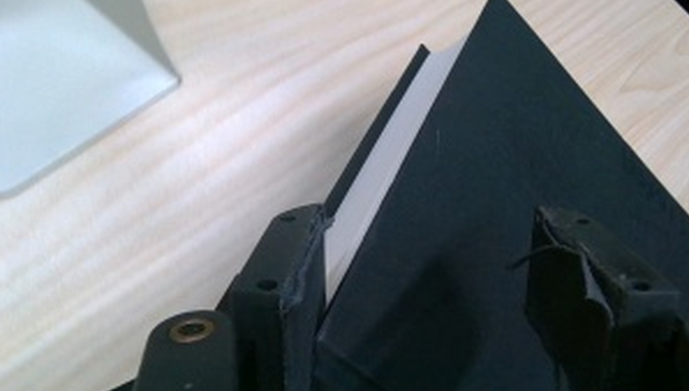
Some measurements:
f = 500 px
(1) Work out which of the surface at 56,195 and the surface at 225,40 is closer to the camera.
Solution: surface at 56,195
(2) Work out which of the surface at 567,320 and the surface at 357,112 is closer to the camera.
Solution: surface at 567,320
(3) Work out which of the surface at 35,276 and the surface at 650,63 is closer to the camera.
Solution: surface at 35,276
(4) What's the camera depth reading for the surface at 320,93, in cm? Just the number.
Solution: 23.9
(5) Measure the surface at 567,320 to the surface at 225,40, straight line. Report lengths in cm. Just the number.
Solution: 20.2
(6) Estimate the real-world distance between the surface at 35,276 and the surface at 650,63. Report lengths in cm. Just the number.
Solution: 37.6
